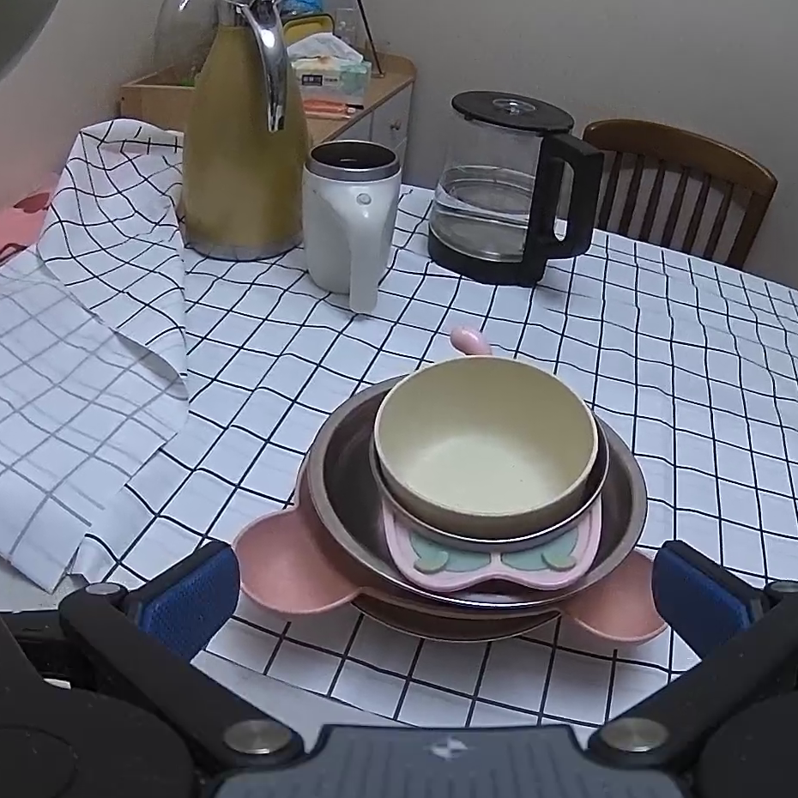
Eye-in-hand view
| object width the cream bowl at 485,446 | 11.1 cm. |
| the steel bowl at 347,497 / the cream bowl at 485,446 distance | 7.9 cm. |
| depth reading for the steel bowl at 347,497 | 33.4 cm. |
